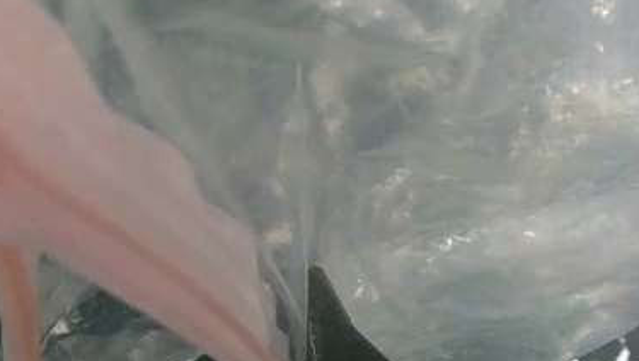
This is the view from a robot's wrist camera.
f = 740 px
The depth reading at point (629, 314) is 30 cm.
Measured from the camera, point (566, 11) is 28 cm away.
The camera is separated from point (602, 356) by 31 cm.
